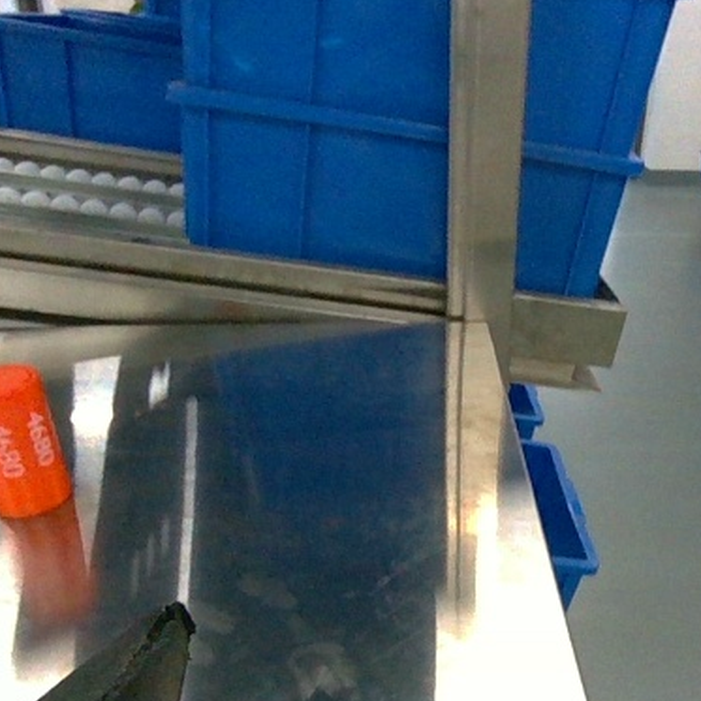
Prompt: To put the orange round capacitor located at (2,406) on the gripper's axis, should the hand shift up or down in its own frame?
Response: You'd move down.

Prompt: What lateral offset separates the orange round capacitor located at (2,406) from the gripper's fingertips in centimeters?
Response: Estimate: 24.9 centimetres to the left.

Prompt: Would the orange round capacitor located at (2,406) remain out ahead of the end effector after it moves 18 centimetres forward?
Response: Yes.

